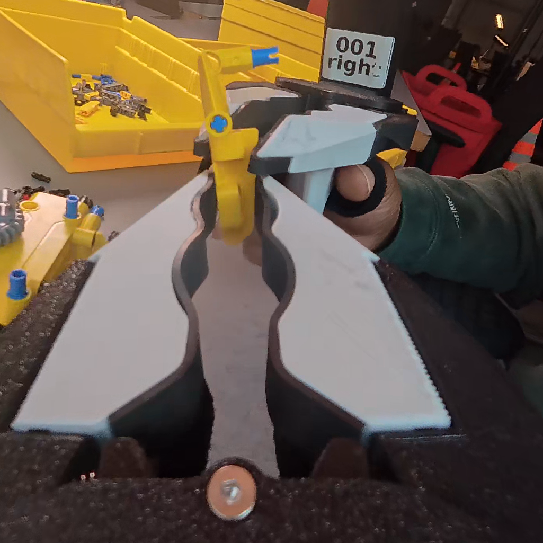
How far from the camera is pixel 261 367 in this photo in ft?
0.89

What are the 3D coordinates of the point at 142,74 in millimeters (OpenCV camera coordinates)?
(-182, -278, 553)

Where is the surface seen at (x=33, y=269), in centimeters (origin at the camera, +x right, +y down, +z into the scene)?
(-8.0, -0.2, 13.8)

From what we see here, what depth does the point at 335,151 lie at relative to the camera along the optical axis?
149mm

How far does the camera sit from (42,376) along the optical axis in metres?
0.07

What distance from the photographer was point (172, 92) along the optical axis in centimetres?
52.2

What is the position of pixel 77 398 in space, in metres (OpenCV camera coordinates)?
(-0.031, 0.019, 0.068)

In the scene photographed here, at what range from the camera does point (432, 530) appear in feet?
0.18

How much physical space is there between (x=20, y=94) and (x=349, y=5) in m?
0.33

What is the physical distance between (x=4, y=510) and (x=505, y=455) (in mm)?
67

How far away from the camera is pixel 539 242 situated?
14.02 inches

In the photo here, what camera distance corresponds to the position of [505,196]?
1.183 ft

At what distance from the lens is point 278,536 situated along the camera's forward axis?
5.3 cm

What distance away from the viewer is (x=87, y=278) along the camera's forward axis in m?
0.09
